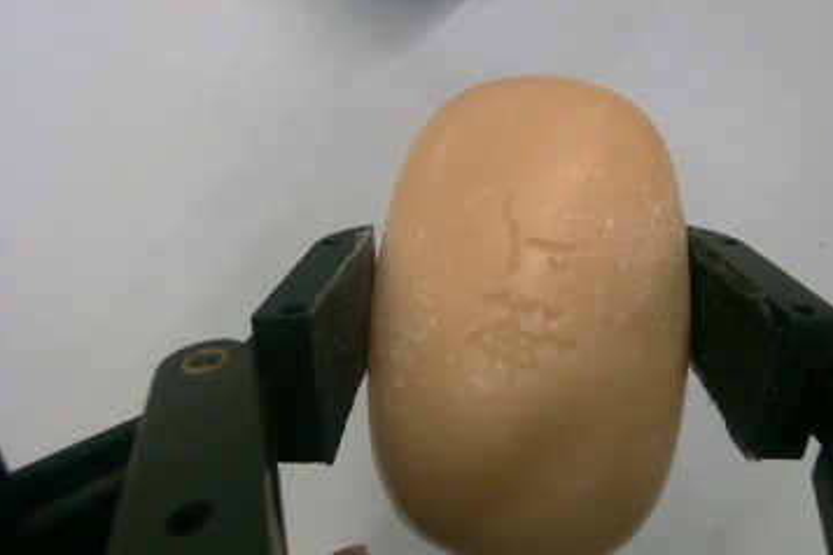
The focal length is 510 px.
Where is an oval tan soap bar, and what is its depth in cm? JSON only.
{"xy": [528, 357], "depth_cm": 7.9}
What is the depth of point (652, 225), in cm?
9.0
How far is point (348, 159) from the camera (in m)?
0.20
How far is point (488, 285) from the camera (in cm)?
8.2
